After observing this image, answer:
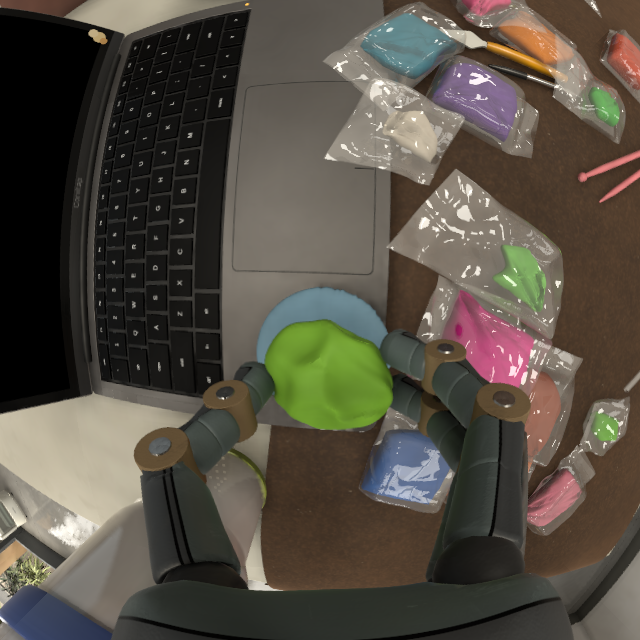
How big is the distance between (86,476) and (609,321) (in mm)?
475

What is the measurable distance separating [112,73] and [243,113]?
5.36 inches

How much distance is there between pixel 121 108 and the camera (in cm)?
16.7

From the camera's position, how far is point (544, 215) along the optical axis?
162mm

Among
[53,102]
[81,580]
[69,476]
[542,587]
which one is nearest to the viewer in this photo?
[542,587]

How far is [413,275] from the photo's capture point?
176 mm

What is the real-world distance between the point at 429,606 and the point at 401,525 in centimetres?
21.3

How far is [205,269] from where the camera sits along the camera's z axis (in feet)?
0.582

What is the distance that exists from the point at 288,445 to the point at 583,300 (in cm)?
22.6

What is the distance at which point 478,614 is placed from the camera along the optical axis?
0.076ft

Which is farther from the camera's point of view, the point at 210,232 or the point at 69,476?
the point at 69,476

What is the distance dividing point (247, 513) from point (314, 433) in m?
0.067

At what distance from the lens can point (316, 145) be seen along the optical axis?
16.1cm

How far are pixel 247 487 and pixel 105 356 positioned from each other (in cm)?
13.7

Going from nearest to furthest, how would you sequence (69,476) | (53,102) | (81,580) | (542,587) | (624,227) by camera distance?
(542,587), (81,580), (53,102), (624,227), (69,476)

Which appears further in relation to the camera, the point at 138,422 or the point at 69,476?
the point at 69,476

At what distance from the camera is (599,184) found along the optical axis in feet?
0.501

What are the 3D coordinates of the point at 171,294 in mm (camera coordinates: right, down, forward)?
(-92, -16, 182)

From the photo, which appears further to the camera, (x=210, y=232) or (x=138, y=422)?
(x=138, y=422)

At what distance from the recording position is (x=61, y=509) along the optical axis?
1257 millimetres

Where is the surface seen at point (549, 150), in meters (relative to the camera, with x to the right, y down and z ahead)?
(0.155, -0.115, 0.154)

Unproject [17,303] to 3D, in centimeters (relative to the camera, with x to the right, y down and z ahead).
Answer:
(-20.2, -1.1, 14.5)

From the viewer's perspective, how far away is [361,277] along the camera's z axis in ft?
0.556
